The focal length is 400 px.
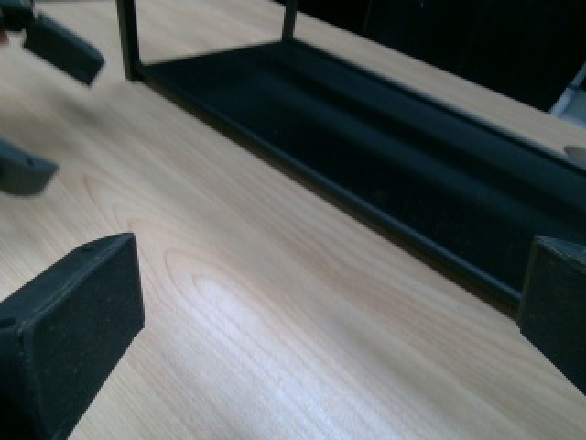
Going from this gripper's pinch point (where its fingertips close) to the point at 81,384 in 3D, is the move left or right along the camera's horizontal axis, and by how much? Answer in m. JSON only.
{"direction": "left", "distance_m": 0.047}

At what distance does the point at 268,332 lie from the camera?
19.9 cm

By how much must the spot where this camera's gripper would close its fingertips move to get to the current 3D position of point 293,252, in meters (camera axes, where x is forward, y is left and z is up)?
(0.131, 0.009, -0.013)

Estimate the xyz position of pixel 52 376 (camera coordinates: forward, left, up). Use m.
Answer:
(0.062, 0.038, -0.025)

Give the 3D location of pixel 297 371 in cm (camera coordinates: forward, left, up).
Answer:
(18.6, -0.2, -7.1)

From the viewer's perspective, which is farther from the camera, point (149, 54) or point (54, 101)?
point (149, 54)

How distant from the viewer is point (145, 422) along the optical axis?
160 millimetres

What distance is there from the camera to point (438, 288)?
0.236 meters

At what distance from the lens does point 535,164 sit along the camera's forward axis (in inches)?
13.46

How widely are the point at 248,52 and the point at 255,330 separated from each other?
0.360 m

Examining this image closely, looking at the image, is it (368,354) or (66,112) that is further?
(66,112)

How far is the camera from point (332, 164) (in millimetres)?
298

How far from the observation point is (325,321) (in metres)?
0.208

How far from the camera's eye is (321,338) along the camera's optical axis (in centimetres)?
20.0

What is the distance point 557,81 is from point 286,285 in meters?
1.728

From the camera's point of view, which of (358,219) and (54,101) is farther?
(54,101)

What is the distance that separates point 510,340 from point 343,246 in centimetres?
10.5

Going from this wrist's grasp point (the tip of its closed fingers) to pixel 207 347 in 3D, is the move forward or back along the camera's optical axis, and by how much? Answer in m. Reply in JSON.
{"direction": "forward", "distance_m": 0.077}

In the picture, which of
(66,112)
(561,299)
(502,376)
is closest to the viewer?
(561,299)

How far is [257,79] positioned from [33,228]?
0.829 feet

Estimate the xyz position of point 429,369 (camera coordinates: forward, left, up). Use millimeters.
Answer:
(195, -67, -73)

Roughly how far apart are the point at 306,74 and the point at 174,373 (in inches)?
13.67

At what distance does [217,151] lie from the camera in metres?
0.317

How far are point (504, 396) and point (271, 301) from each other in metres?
0.122

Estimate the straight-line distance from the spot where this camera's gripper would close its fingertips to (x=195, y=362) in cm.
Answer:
10.6

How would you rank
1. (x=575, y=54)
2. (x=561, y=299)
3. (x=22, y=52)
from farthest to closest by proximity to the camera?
(x=575, y=54), (x=22, y=52), (x=561, y=299)

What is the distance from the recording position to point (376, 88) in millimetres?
426
